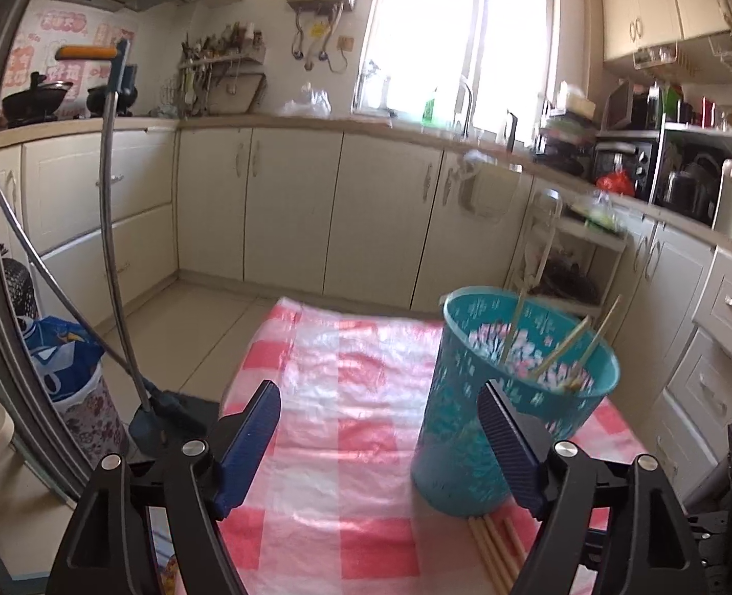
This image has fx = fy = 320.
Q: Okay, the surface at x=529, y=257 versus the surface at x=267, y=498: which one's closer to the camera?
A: the surface at x=267, y=498
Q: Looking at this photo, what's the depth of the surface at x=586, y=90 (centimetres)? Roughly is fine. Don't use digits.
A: one hundred twenty-three centimetres
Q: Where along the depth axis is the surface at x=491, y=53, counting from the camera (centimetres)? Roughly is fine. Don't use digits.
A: one hundred thirty-seven centimetres
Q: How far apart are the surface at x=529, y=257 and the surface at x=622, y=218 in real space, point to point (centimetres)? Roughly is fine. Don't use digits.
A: forty-seven centimetres
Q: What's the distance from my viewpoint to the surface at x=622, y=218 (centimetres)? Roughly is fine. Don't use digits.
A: ninety-five centimetres
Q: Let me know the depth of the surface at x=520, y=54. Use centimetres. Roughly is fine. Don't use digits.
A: one hundred thirty-four centimetres
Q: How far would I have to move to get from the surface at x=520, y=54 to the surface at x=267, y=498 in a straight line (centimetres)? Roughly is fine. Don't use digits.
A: two hundred twenty-seven centimetres
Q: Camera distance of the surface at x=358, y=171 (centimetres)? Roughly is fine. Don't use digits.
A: one hundred sixteen centimetres
